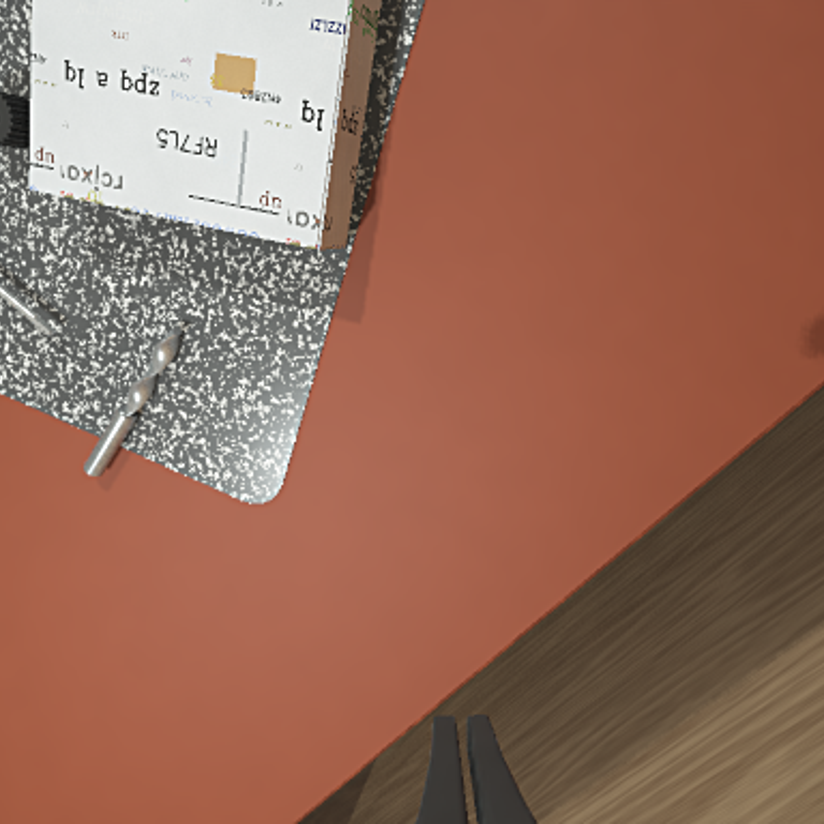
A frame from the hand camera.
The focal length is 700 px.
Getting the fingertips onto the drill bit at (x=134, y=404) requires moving 5.3 in left, 2.4 in up and 6.5 in forward.
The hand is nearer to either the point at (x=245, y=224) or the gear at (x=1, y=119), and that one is the point at (x=245, y=224).
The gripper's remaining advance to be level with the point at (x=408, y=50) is 4.5 in.
